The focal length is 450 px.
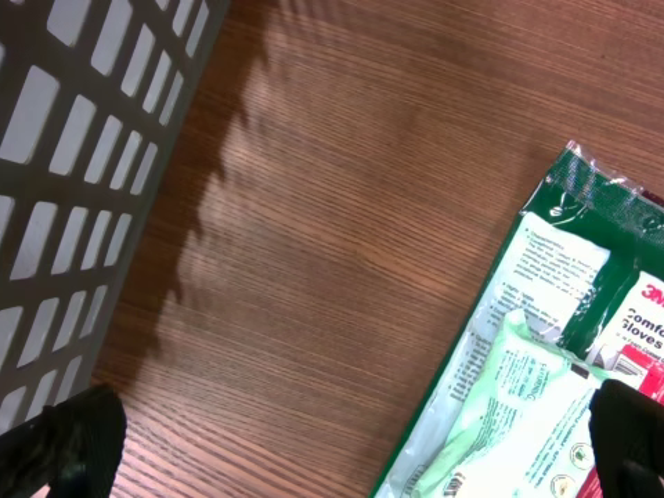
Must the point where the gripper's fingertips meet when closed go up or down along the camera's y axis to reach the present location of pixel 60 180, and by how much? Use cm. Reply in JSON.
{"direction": "up", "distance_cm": 5.7}

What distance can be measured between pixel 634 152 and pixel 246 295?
25.0 centimetres

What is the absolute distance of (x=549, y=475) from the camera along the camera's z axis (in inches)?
8.87

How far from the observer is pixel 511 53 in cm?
26.7

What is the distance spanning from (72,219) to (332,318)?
146 millimetres

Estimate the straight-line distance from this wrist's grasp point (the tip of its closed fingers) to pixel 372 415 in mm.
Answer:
183

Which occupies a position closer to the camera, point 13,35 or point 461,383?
point 13,35

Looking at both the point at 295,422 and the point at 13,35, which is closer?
the point at 13,35

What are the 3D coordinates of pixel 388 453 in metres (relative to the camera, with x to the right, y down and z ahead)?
(0.033, 0.121, 0.264)

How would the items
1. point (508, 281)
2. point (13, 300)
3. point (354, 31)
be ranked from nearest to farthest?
point (13, 300) → point (508, 281) → point (354, 31)

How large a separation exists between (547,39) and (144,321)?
0.979ft

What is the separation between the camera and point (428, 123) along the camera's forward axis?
26.9 centimetres

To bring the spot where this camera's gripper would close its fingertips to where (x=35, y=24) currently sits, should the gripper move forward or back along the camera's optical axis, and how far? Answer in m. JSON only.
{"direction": "forward", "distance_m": 0.025}

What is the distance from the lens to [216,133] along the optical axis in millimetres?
276

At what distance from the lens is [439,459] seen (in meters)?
0.246

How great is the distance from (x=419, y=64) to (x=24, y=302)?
234mm

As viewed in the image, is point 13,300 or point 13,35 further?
point 13,300

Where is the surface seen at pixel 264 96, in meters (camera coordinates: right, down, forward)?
(-0.040, -0.093, 0.275)

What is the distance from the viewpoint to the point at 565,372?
0.738ft

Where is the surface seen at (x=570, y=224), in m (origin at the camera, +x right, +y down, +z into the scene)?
(0.138, -0.014, 0.251)

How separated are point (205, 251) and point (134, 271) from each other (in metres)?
0.044

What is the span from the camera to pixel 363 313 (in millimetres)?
267

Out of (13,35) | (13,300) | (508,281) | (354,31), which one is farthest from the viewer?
(354,31)

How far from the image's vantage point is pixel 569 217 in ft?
0.825

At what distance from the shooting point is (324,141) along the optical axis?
272 mm

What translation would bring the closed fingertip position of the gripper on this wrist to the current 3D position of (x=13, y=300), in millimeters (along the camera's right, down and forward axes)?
(-110, -17, 58)

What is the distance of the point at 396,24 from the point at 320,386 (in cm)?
22.4
